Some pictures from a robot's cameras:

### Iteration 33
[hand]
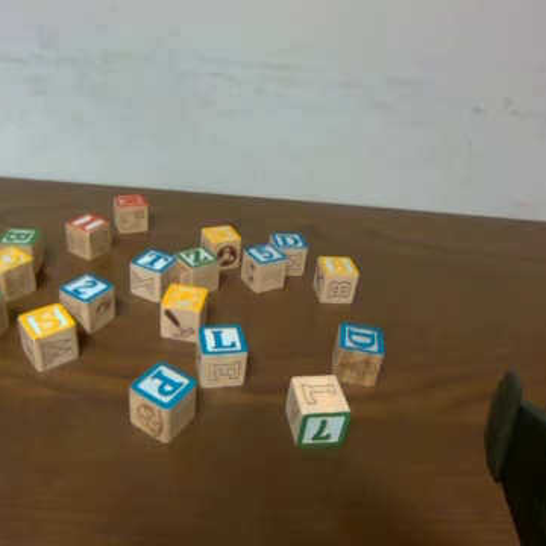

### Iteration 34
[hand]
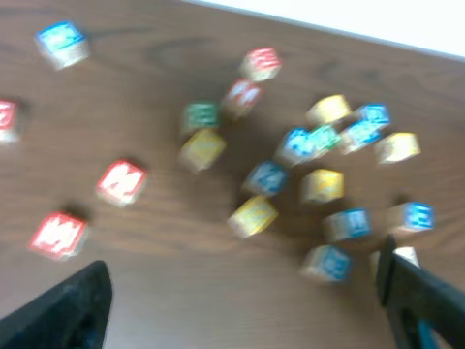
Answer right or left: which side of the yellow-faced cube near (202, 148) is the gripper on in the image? right
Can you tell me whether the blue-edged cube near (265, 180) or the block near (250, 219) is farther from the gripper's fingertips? blue-edged cube
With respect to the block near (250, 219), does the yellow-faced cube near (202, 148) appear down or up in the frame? up
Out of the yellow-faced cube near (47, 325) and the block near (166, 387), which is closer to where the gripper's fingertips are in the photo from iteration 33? block
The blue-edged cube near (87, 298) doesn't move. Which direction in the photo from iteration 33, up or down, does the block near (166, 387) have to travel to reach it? up
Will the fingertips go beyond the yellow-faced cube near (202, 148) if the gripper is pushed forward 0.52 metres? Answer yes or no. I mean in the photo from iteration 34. Yes.
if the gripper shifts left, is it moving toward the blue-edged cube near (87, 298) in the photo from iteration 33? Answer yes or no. Yes.
